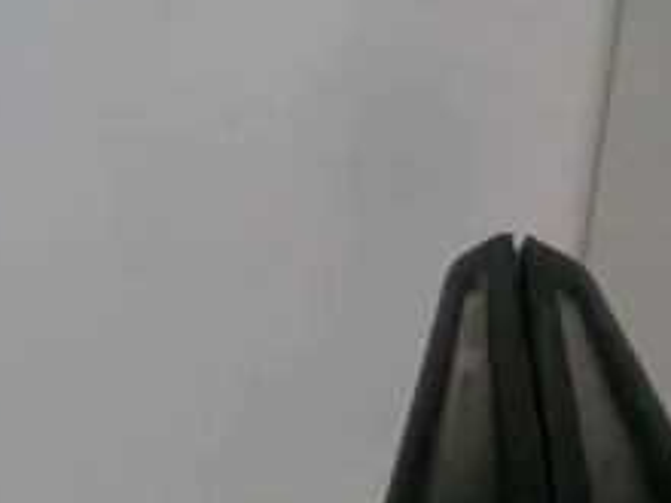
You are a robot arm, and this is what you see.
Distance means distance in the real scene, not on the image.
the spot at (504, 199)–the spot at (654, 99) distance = 17.7 centimetres
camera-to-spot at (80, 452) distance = 86.3 centimetres
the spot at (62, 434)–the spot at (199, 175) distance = 28.4 centimetres
